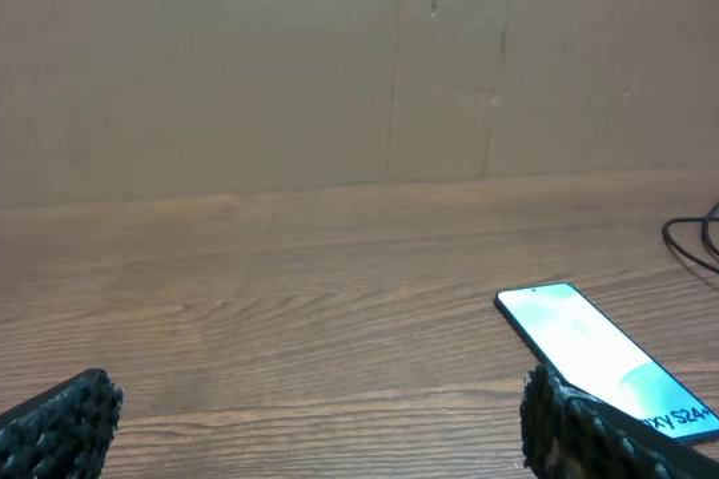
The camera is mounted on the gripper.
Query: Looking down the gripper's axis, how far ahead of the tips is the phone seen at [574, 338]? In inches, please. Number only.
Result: 7.7
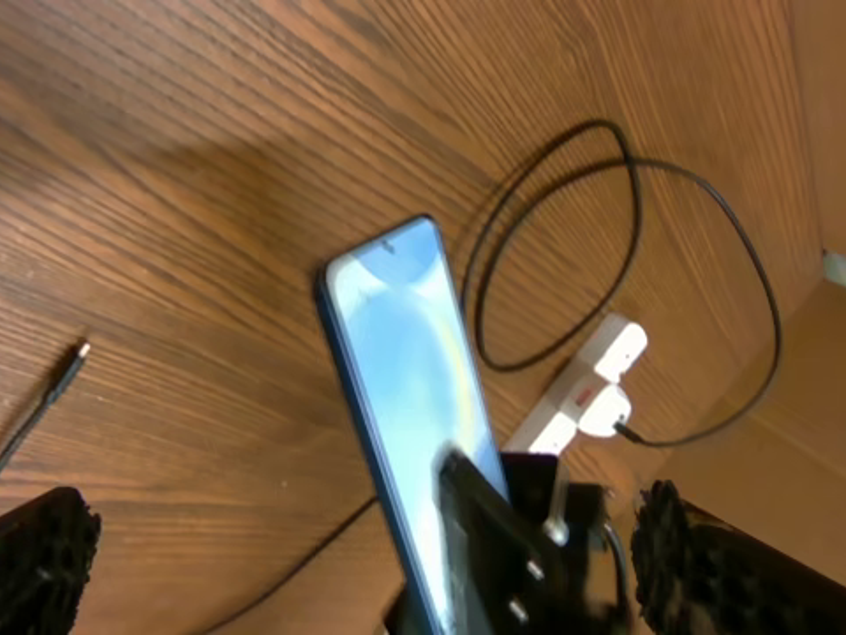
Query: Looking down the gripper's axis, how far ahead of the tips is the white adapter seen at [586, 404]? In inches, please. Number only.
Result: 13.4
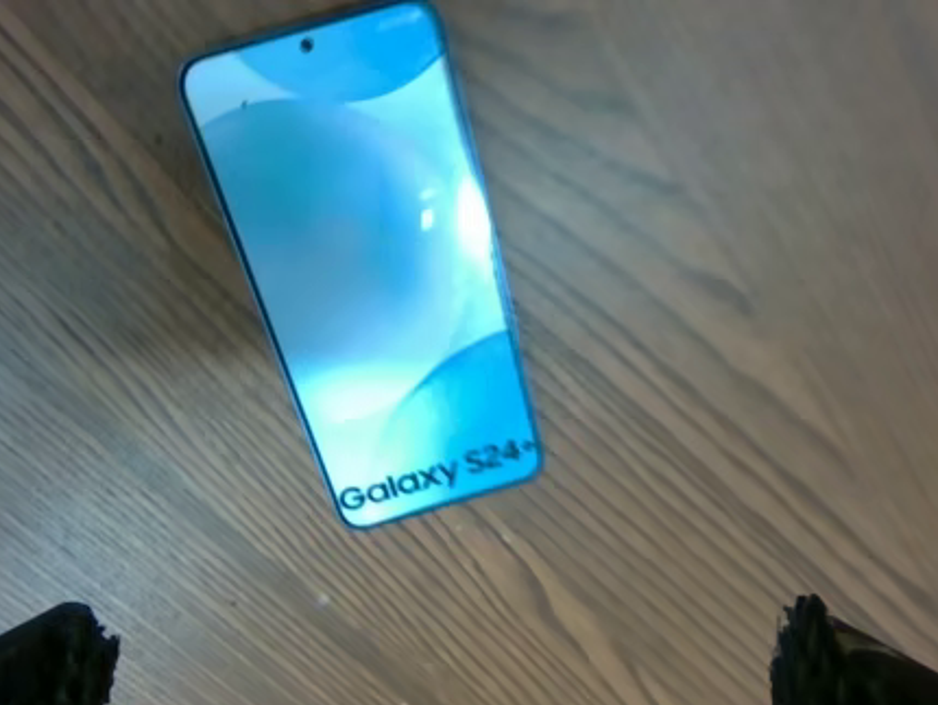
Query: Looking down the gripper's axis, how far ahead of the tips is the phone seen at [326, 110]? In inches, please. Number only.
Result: 5.5
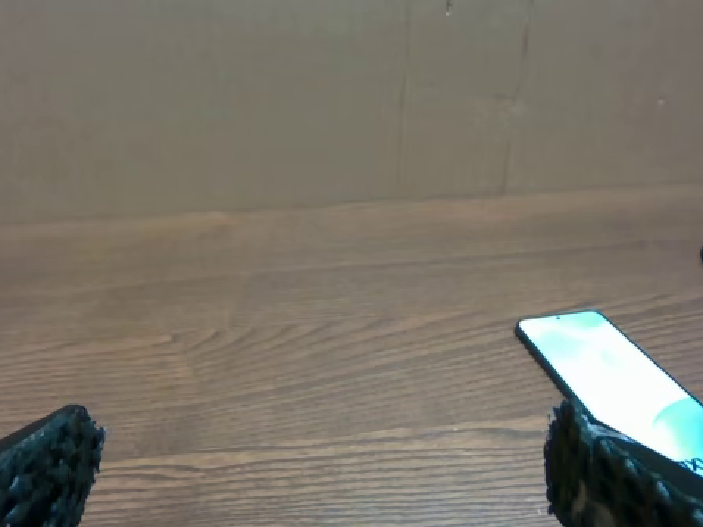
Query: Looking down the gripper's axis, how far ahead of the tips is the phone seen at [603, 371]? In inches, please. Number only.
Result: 7.7
